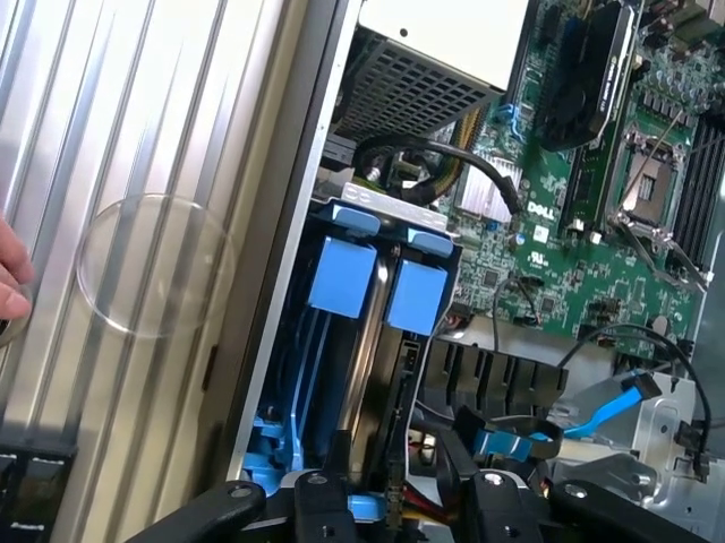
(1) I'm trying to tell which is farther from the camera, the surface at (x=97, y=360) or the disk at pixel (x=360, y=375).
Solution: the surface at (x=97, y=360)
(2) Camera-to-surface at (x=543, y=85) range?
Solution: 35.0 cm
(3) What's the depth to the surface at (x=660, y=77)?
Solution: 38.1 cm
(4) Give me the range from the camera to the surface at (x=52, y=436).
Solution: 27.5 cm
